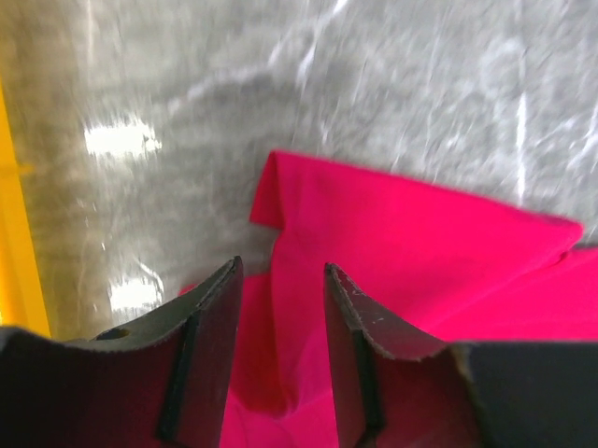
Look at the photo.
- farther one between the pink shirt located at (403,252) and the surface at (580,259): The surface at (580,259).
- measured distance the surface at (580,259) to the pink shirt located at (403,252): 13 cm.
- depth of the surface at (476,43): 20 cm.
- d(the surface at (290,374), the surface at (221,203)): 10 cm.
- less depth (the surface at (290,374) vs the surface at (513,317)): The surface at (290,374).
